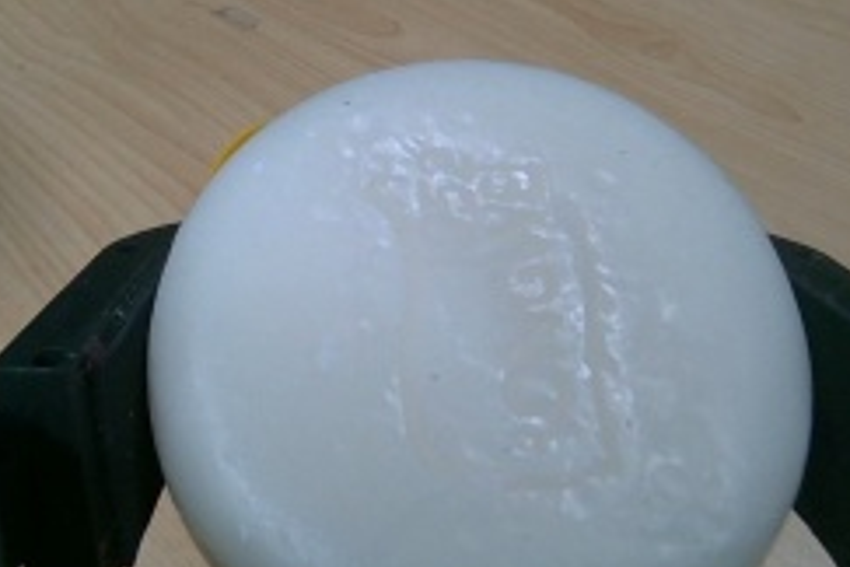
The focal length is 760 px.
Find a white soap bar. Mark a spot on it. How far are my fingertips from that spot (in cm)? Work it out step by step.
Where the fingertips would meet: pixel (450, 292), depth: about 11.2 cm
White soap bar: pixel (480, 358), depth: about 6.9 cm
Forward = object depth - fingertip depth = 6.9 - 11.2 = -4.3 cm
Right of the fingertips: about -0.1 cm
Down from the fingertips: about 0.4 cm
Distance = sqrt(forward^2 + right^2 + down^2) = sqrt((-4.3)^2 + (-0.1)^2 + 0.4^2) = 4.3 cm
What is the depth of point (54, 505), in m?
0.07
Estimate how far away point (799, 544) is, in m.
0.19
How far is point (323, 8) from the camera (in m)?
0.33
